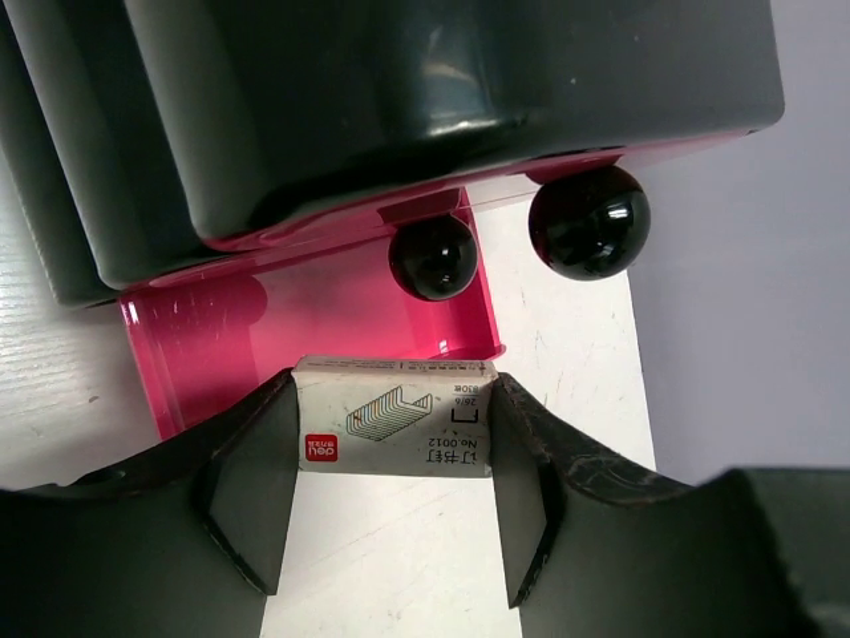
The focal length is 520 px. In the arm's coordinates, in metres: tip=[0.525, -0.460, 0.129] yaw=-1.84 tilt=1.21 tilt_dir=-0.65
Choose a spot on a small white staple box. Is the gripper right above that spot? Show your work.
Small white staple box: at (376, 418)
Spot straight below the gripper: (396, 382)
Error right in the image ≈ -0.014 m
Error up in the image ≈ -0.010 m
Image right, in the arm's axes = (cos(yaw), sin(yaw)) = (cos(-1.84), sin(-1.84)) = (-0.266, -0.964)
Image up, in the arm's axes = (-sin(yaw), cos(yaw)) = (0.964, -0.266)
Move = error right × image right + error up × image up = -0.014 × (-0.266, -0.964) + (-0.010) × (0.964, -0.266) = (-0.006, 0.016) m
Target = tip + move = (0.525, -0.460) + (-0.006, 0.016) = (0.519, -0.444) m
Distance to move = √((-0.006)² + 0.016²) = 0.017 m
Lined up (within 0.02 m)? 0.017 < 0.02, so yes
